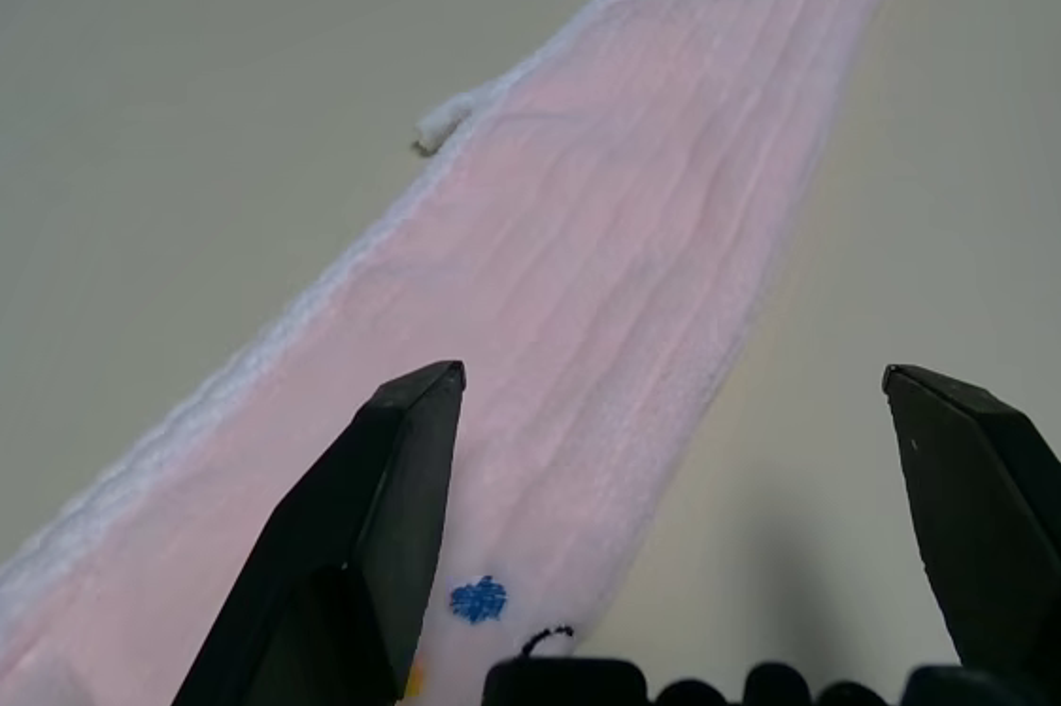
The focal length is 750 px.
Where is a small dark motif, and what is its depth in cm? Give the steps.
Pixel: (478, 599)
Opposite edges: (450, 606), (506, 595)
Span in the image = sqrt((506 - 450)^2 + (606 - 595)^2) = 57 px
Real span ≈ 1.2 cm
Depth = focal length * real span / span in the image = 750 * 1.2 / 57 = 15.8 cm
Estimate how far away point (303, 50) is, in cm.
32.9
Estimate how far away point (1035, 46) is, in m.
0.297
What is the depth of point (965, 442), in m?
0.093
